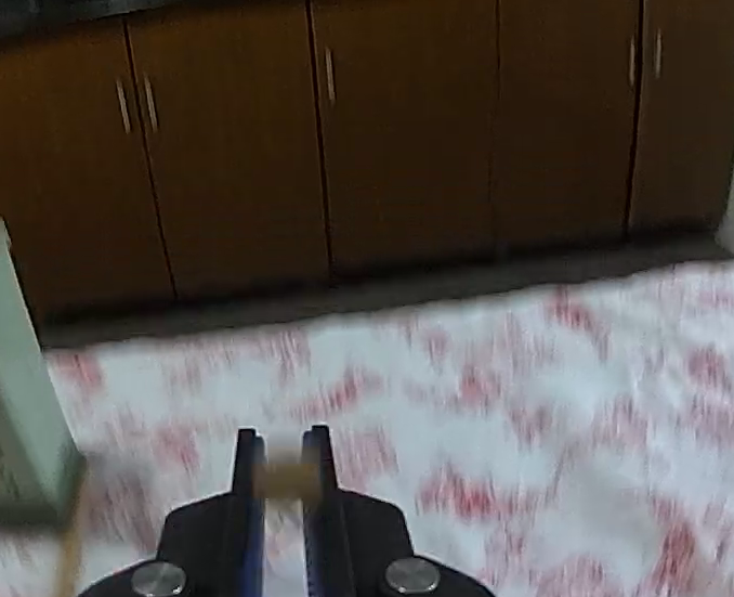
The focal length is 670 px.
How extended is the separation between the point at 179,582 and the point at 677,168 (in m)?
1.820

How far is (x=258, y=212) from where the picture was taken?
147.7 cm

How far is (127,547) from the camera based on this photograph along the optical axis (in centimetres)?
28.6

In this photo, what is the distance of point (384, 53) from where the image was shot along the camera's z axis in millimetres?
1349

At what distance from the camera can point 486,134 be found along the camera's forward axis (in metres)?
1.488

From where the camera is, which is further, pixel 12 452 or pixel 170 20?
pixel 170 20

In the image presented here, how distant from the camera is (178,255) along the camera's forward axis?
1.490m

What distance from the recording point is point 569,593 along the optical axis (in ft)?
0.858

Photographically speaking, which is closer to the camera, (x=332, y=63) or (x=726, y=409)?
(x=726, y=409)

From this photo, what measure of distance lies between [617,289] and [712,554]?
0.780ft

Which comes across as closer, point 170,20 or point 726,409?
point 726,409

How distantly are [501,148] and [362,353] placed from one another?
1205 mm

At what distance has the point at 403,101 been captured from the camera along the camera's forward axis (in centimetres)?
141.2

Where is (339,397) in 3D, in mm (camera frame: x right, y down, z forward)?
(-15, 57, 381)

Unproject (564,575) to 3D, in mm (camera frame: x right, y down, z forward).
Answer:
(90, 122, 269)

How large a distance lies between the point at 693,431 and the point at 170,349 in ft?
1.070

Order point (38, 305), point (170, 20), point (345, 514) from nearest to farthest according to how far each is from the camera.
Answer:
point (345, 514) → point (170, 20) → point (38, 305)

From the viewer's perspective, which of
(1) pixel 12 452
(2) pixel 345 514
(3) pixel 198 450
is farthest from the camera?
(3) pixel 198 450

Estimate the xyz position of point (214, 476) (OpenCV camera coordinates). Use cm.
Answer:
(-7.7, 9.2, 32.9)

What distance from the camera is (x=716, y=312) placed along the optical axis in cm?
44.1

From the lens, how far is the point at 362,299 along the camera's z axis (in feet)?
5.241

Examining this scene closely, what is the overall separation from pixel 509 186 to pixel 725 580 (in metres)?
1.384

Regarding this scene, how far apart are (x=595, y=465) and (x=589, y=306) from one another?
0.508 feet
